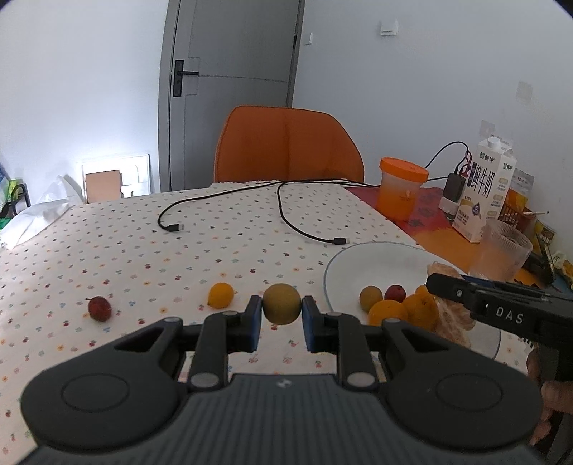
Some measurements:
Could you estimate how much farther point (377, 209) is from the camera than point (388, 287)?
Around 0.230m, I think.
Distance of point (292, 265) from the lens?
The camera is 0.330m from point (292, 265).
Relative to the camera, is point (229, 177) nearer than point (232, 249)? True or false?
False.
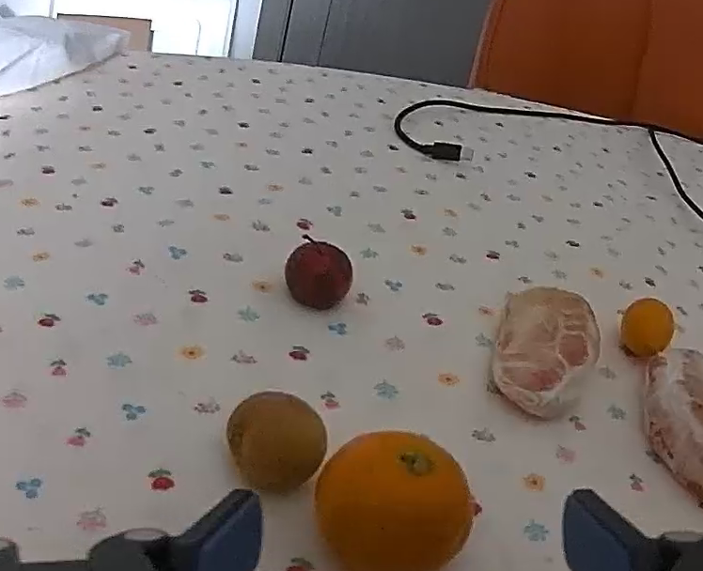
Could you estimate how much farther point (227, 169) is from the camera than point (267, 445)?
Around 0.168m, I think.
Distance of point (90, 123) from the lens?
The camera is 0.368m from point (90, 123).
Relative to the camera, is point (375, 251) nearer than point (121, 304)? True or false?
False.
